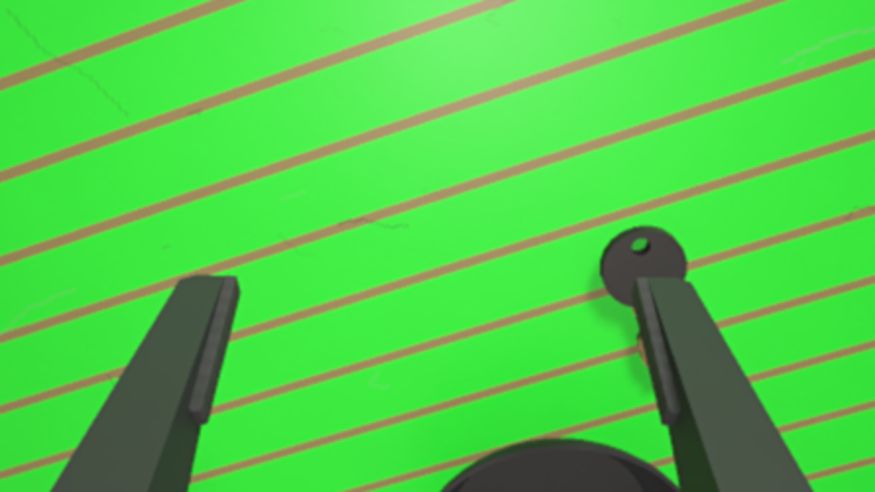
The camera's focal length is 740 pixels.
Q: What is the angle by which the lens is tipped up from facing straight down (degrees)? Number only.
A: 24
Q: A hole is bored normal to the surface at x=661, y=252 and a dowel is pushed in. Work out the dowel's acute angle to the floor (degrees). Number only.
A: 90
